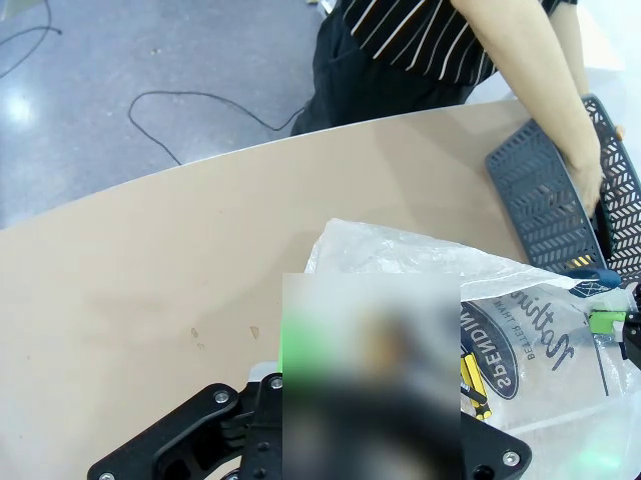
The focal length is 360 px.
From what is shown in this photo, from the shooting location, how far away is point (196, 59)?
1.370 m

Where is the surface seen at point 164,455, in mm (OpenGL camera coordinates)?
(-43, -52, -79)

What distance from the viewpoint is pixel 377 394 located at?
0.268 ft

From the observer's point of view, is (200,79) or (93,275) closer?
(93,275)

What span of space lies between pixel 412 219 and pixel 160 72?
4.720 ft

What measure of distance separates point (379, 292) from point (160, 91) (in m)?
1.573

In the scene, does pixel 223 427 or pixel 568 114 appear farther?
pixel 568 114

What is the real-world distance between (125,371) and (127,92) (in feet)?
4.656

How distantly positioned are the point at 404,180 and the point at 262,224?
180 mm

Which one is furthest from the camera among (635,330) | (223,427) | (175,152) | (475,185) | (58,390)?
(175,152)

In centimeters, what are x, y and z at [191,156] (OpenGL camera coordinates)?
(-52.2, 39.0, -128.6)

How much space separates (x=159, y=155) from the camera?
1.254m

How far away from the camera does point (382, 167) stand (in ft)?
1.381

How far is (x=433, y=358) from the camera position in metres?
0.085

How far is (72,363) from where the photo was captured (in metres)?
0.285

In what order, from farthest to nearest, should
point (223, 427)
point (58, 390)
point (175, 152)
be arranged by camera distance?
point (175, 152) > point (58, 390) > point (223, 427)

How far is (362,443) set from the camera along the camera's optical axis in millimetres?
76

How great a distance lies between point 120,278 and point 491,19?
45.8 cm

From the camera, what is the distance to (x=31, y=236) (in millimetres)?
294

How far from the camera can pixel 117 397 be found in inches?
11.49

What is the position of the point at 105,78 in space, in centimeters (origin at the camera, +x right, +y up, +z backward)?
(-97.7, 79.1, -124.6)

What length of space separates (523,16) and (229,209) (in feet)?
1.212

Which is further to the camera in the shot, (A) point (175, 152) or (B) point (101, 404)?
(A) point (175, 152)
